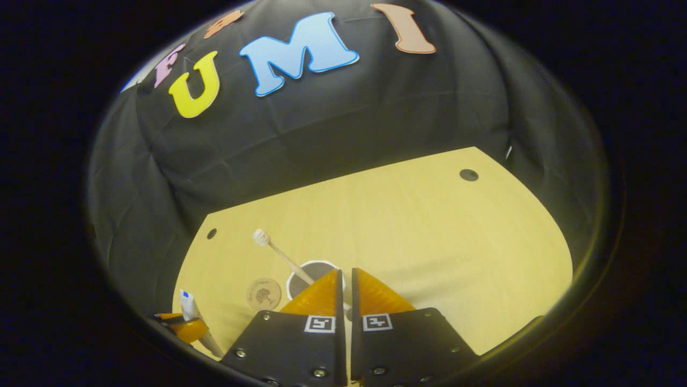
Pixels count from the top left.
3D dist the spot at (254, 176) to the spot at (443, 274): 29 inches
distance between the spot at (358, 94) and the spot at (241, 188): 26 inches
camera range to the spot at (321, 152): 23 inches
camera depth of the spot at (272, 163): 24 inches
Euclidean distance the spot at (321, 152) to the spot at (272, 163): 8 inches
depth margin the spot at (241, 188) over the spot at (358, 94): 9 inches
